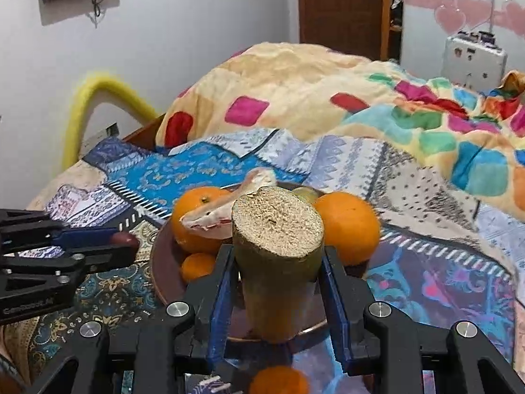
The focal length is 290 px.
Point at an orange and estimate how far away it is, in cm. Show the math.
Pixel: (350, 221)
Edge pixels: (340, 192), (360, 263)
Span in pixels = √((360 − 340)² + (263 − 192)²) = 74 px
True span ≈ 5.8 cm
Distance = focal length × true span ÷ span in pixels = 290 × 5.8 ÷ 74 = 22.7 cm
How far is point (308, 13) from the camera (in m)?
2.434
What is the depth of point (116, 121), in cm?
128.1
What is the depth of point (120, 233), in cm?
20.6
